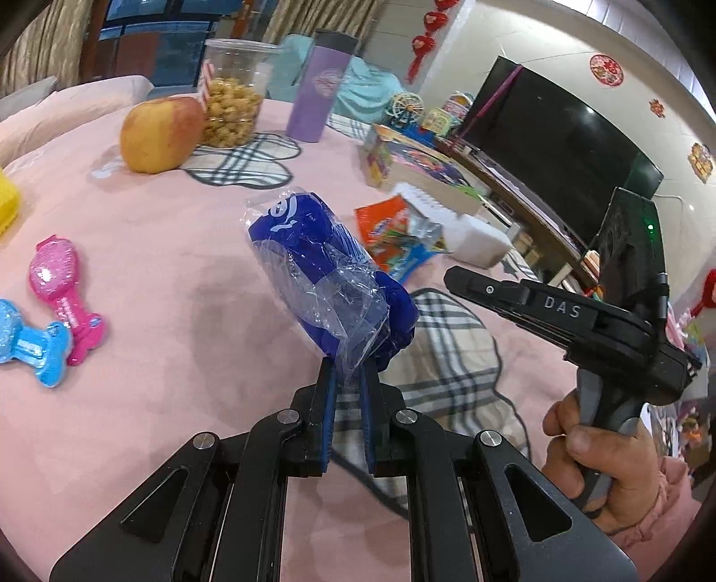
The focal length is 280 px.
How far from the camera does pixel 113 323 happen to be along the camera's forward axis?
116mm

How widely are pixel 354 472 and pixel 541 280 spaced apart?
5.386 ft

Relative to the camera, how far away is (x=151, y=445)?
89 mm

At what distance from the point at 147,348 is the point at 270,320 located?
0.076 metres

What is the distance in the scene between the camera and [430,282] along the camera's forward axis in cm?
25.1

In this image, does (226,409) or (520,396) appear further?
(520,396)

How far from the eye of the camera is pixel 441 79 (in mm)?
1545

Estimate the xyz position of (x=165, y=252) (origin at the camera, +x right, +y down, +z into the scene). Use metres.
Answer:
(-0.124, -0.029, 0.161)

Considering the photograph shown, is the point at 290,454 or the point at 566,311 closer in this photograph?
the point at 290,454

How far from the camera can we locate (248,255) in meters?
0.188

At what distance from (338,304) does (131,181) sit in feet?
0.804

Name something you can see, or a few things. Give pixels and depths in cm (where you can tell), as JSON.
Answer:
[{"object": "packet", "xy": [394, 228]}, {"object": "blue wrapper", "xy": [322, 278], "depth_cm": 11.1}, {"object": "pink tablecloth", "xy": [188, 278], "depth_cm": 15.7}]

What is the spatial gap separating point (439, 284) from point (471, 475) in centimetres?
21.2

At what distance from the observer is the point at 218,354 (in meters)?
0.135

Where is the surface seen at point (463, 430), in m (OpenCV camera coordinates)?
(0.079, 0.091, 0.156)

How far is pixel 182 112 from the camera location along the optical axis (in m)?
0.184

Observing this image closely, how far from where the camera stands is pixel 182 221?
0.185m

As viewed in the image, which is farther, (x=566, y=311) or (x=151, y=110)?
(x=151, y=110)
